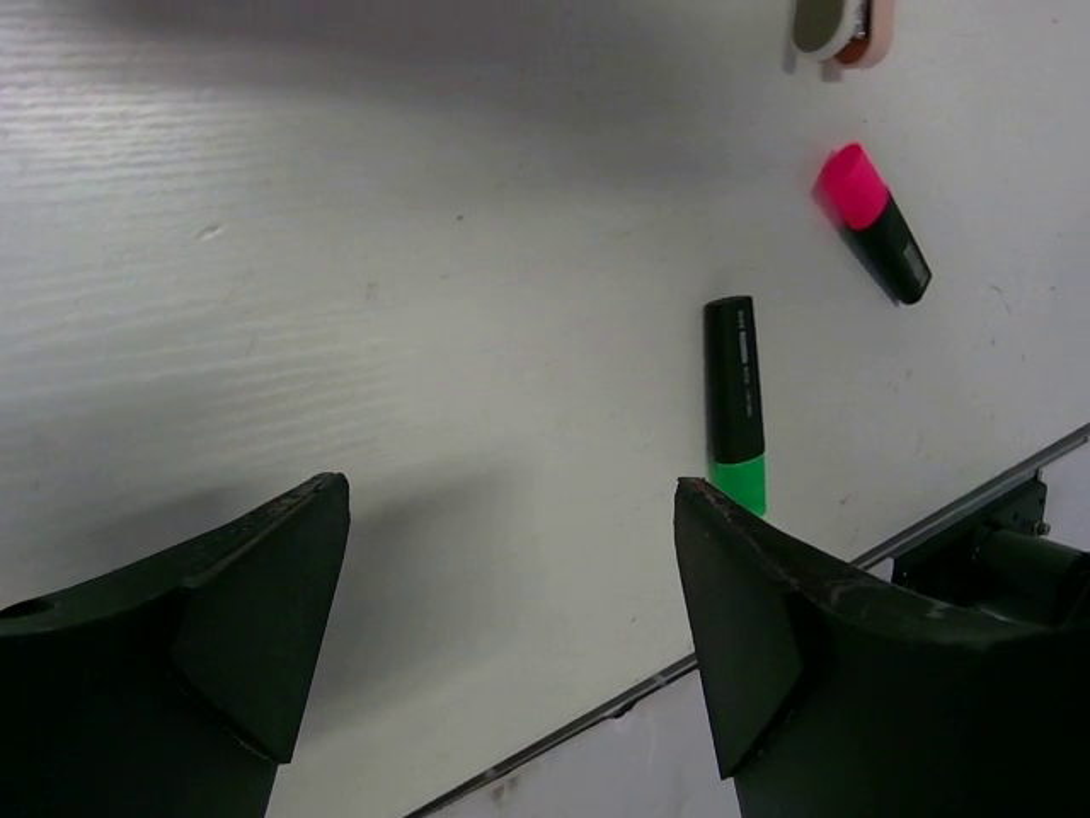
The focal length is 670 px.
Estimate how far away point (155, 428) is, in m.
0.188
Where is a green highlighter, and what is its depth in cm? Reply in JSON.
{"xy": [733, 374], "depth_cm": 29.4}
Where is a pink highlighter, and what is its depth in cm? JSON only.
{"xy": [860, 200], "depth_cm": 31.5}
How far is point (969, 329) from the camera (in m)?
0.424
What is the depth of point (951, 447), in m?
0.442
